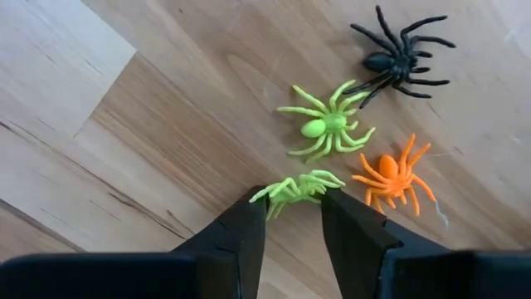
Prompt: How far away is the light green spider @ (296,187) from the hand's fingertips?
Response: 1.2 centimeters

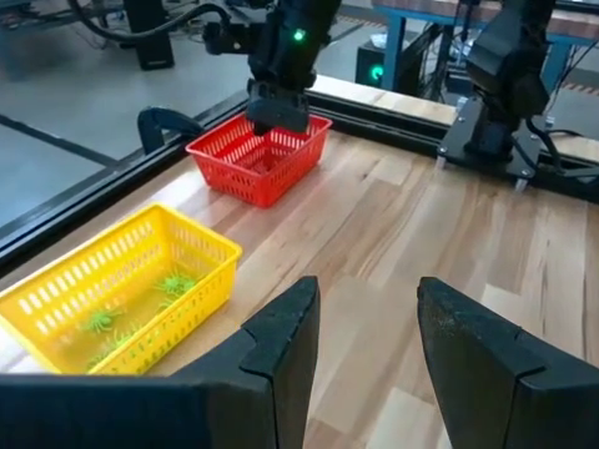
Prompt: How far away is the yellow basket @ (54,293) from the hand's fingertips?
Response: 31.9 centimeters

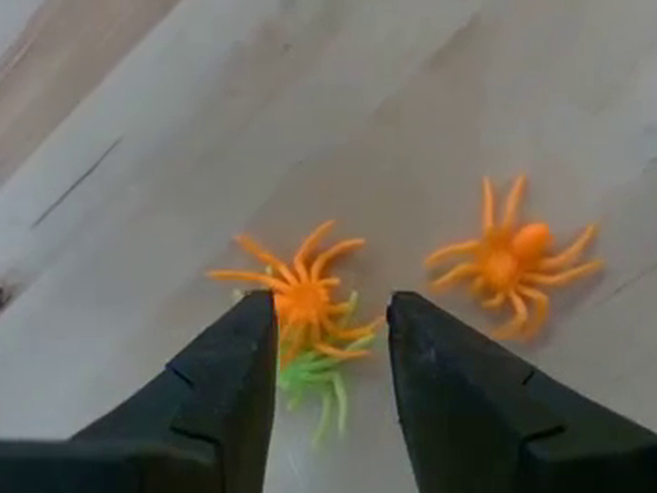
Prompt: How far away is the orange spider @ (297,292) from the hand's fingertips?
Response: 1.5 centimeters

